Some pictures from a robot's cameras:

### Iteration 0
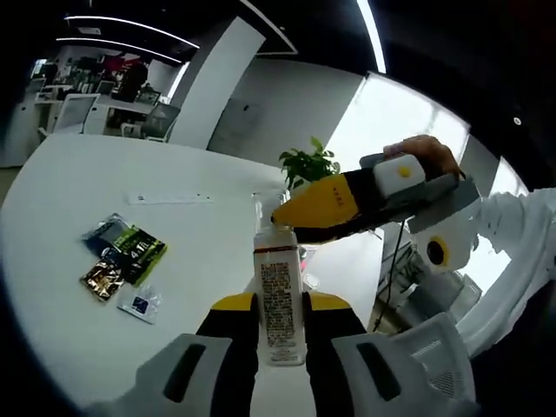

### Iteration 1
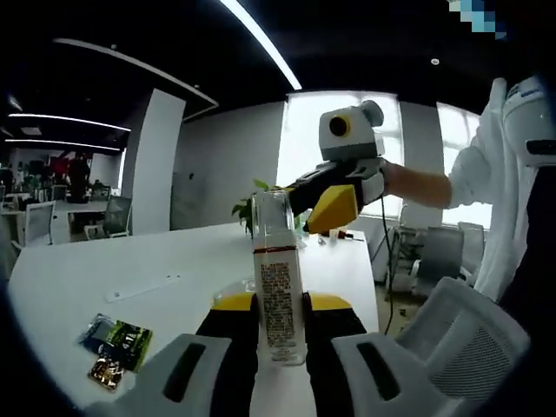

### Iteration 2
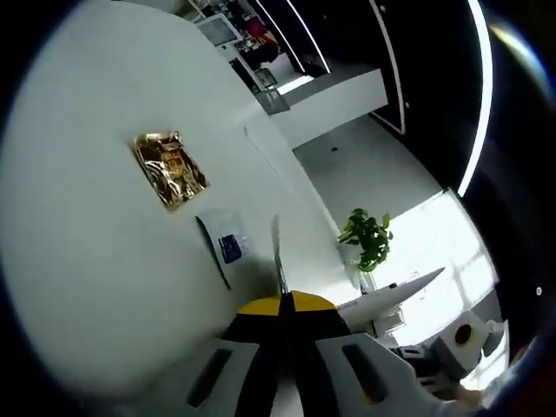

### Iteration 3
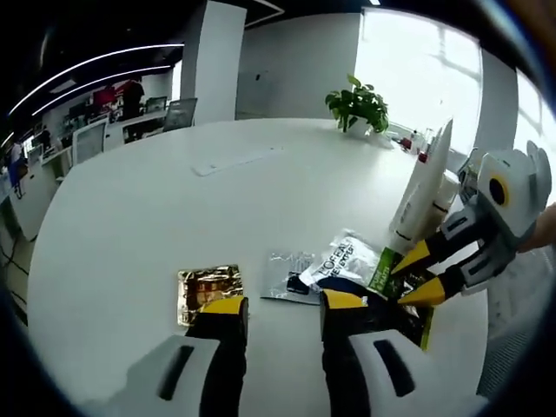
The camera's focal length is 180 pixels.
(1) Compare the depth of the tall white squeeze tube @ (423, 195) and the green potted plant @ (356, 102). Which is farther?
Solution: green potted plant
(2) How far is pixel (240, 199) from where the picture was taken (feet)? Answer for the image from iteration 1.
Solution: 9.4
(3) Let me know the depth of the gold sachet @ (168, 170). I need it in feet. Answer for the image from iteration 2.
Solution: 0.4
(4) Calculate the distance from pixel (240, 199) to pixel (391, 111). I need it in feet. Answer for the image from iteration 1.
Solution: 8.8
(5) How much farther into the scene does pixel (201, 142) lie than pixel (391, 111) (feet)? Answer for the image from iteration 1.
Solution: 4.0
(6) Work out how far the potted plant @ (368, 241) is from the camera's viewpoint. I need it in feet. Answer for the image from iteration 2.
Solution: 3.0
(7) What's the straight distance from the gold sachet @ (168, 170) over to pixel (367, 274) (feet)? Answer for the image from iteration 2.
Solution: 8.3
